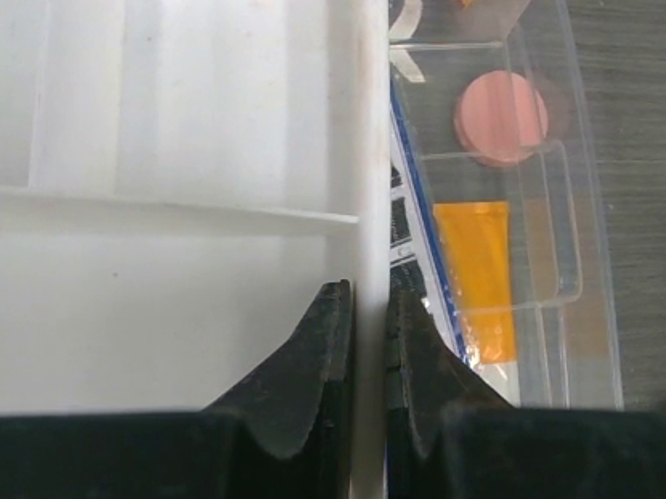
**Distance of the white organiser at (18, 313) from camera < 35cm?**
Yes.

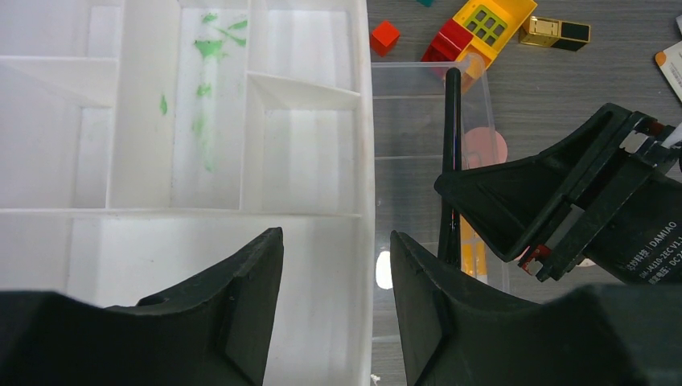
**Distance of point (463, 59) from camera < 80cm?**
Yes.

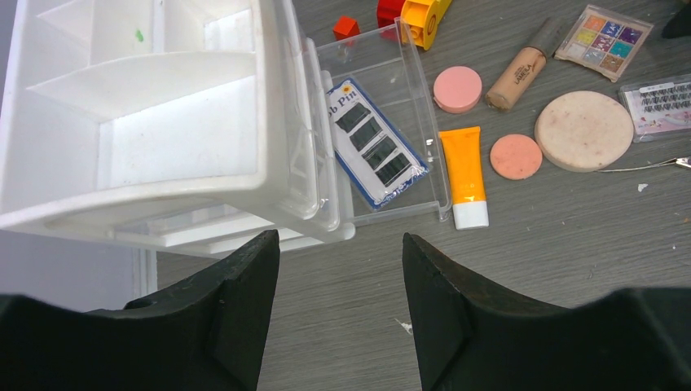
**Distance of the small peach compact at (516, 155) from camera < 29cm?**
No.

